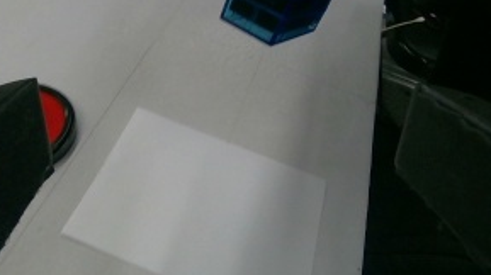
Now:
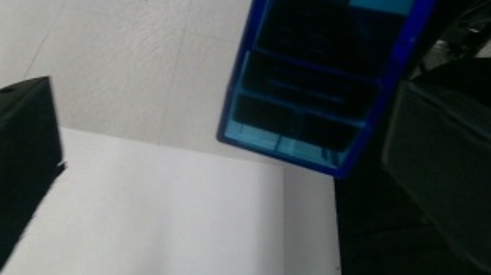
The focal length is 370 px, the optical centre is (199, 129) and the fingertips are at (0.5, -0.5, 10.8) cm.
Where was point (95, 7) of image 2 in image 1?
[193, 28]
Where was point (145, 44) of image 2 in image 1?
[228, 63]
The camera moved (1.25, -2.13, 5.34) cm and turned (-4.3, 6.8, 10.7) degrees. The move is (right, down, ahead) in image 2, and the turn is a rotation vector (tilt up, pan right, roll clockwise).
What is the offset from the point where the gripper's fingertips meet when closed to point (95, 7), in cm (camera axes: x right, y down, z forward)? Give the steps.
Same point in image 1: (193, 28)
Lens distortion: small
With the camera's turn undone = (193, 28) rotated by (4.3, -6.8, -10.7) degrees = (126, 3)
Shift in x = 126 - 95 = 31 px
Pixels from centre = 126 - 199 = -73 px
Depth = (focal length * move right - pixels from centre * move ahead) / shift = (370 * 1.25 - (-73) * 5.34) / 31 = (462.5 - (-389.82)) / 31 = 852.32 / 31 = 27.5 cm
Right of the camera = (x - centre x) * depth / focal length = (95 - 199) * 27.5 / 370 = -7.7 cm
Down from the camera = (y - centre y) * depth / focal length = (7 - 129) * 27.5 / 370 = -9.1 cm
Offset = (right, down, depth) - fingertips = (-7.7, -9.1, 27.5) - (0.5, -0.5, 10.8) = (-8.2, -8.6, 16.7) cm
Between the fingers? no
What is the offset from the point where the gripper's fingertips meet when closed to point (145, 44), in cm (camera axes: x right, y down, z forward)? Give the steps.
Same point in image 1: (228, 63)
Lens distortion: small
With the camera's turn undone = (228, 63) rotated by (4.3, -6.8, -10.7) degrees = (169, 34)
Shift in x = 169 - 145 = 24 px
Pixels from centre = 169 - 199 = -30 px
Depth = (focal length * move right - pixels from centre * move ahead) / shift = (370 * 1.25 - (-30) * 5.34) / 24 = (462.5 - (-160.2)) / 24 = 622.7 / 24 = 25.9 cm
Right of the camera = (x - centre x) * depth / focal length = (145 - 199) * 25.9 / 370 = -3.8 cm
Down from the camera = (y - centre y) * depth / focal length = (44 - 129) * 25.9 / 370 = -6.0 cm
Offset = (right, down, depth) - fingertips = (-3.8, -6.0, 25.9) - (0.5, -0.5, 10.8) = (-4.3, -5.5, 15.1) cm
Between the fingers? no
